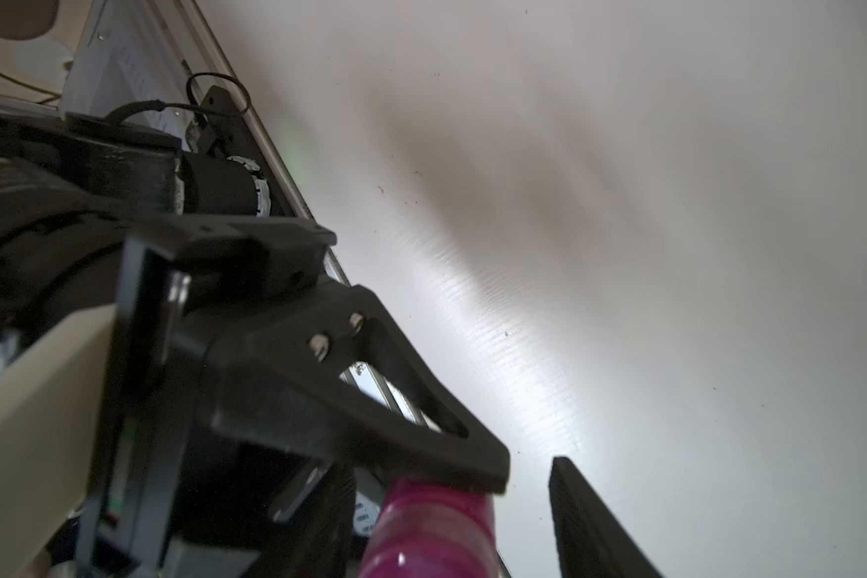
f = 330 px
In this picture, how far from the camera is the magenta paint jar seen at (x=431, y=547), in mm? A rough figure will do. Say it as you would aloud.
Seventy-four millimetres

